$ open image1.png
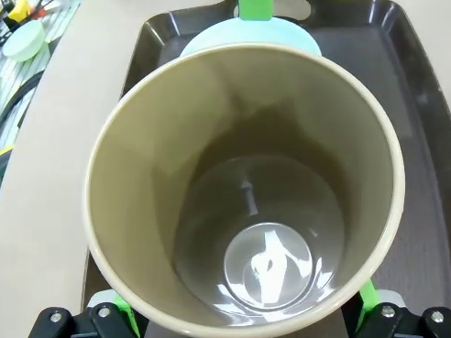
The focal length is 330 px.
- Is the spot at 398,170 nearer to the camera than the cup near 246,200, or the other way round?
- The spot at 398,170.
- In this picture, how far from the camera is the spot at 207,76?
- 11.9 cm.
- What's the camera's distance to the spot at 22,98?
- 59.2 cm.
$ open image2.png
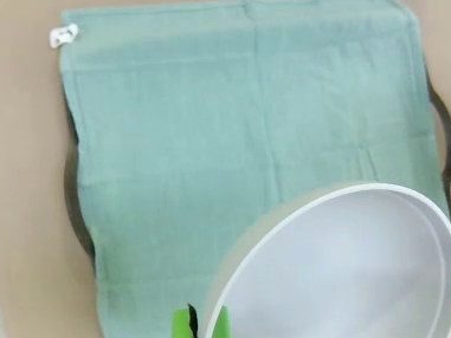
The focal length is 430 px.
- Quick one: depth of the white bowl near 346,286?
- 16.8 cm.
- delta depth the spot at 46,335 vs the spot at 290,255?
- 22.7 cm.
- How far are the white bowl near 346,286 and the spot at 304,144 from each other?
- 29.2 cm.
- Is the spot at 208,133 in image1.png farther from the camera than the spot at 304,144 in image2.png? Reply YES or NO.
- NO.
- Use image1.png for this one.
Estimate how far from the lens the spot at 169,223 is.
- 14.4 cm.
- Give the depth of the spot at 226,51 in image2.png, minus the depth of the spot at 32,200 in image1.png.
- 13.7 cm.
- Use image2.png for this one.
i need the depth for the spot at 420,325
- 16.7 cm.
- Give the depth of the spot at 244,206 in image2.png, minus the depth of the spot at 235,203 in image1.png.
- 27.4 cm.
